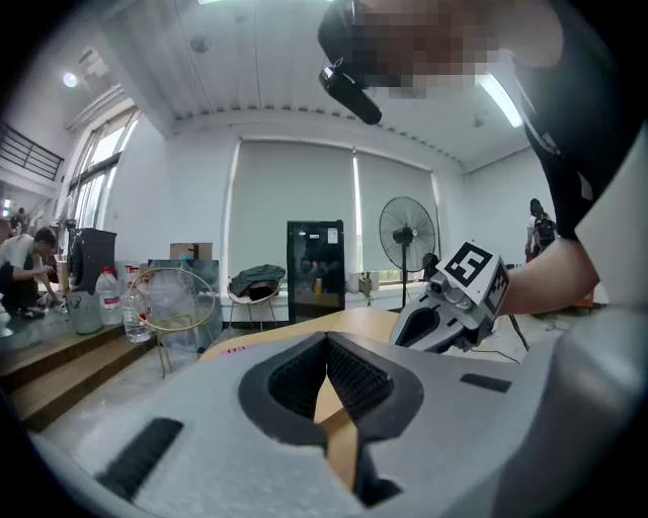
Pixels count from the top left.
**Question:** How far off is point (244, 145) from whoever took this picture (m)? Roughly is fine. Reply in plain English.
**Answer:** From the lens, point (244, 145) is about 1.79 m away.

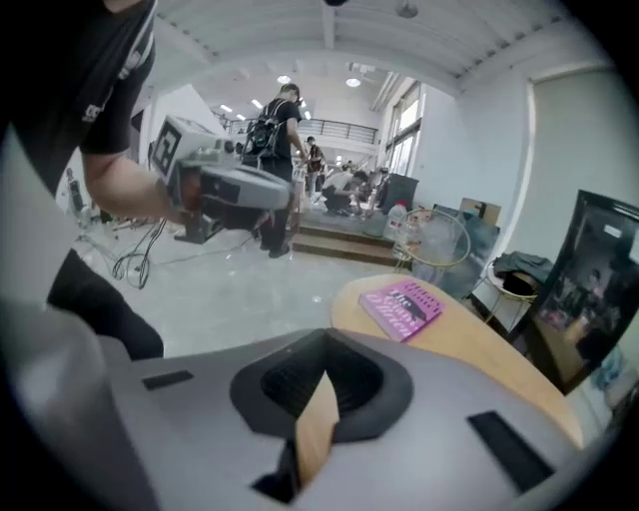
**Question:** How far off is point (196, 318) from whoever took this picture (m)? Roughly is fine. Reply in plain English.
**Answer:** From the lens, point (196, 318) is about 0.69 m away.

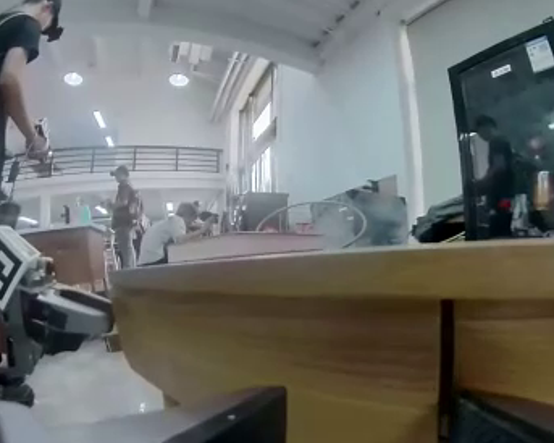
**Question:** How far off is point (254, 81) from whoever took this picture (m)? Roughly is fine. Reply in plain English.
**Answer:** From the lens, point (254, 81) is about 6.02 m away.

